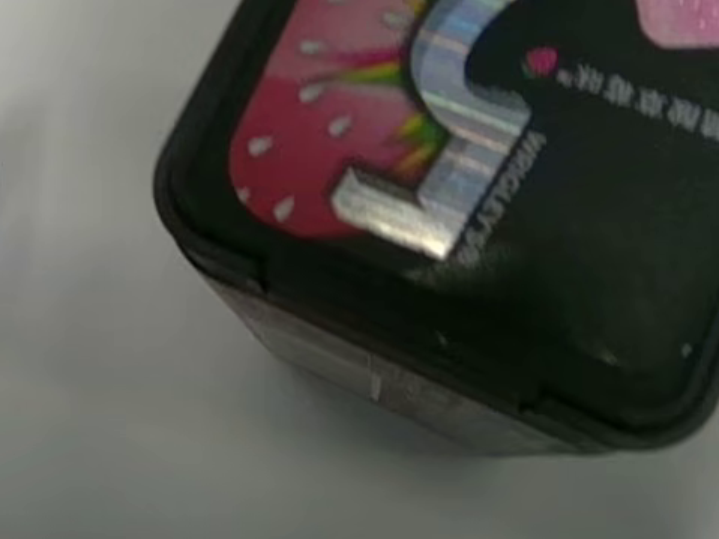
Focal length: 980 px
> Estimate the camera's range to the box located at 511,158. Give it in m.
About 0.069 meters
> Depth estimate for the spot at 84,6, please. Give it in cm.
About 15.9 centimeters
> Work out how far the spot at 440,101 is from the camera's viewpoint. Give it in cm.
About 7.0 centimeters
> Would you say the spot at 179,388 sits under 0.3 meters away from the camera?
Yes
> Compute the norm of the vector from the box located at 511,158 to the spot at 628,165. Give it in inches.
About 0.3 inches
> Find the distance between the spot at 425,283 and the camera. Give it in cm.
About 6.8 centimeters
